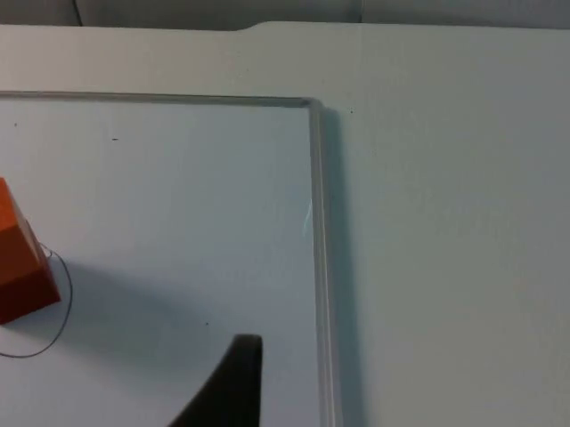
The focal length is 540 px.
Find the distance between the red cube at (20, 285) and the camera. 0.390 metres
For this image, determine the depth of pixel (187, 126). 0.572 metres
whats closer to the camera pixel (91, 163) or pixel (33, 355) Pixel (33, 355)
